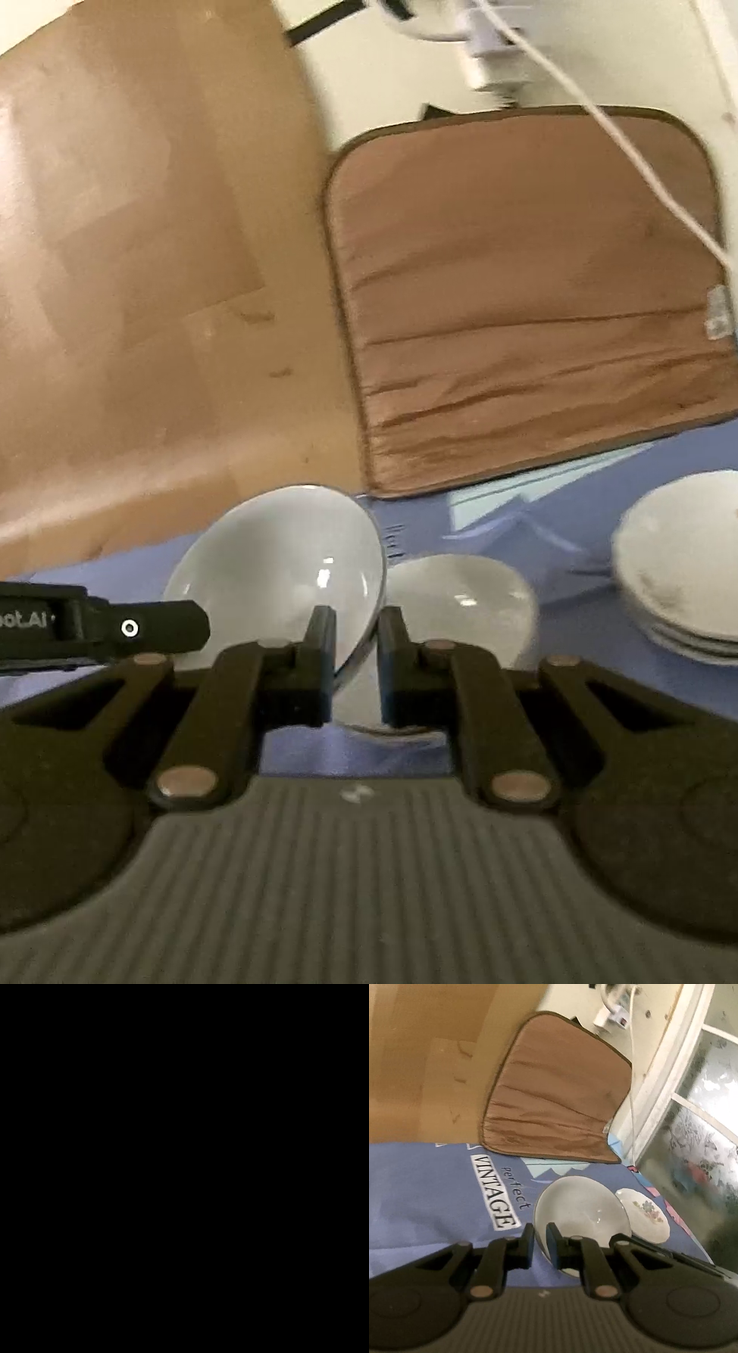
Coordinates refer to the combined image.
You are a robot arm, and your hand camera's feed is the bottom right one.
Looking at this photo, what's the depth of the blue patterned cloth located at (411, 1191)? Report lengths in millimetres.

~229 millimetres.

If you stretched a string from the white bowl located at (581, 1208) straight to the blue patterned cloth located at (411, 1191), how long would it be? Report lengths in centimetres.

~21.5 centimetres.

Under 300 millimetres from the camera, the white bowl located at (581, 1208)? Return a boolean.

True

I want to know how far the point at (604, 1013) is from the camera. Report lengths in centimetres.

~36.4 centimetres.

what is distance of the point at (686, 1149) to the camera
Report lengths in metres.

~0.544 metres.

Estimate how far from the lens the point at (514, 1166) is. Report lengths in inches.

~14.5 inches.

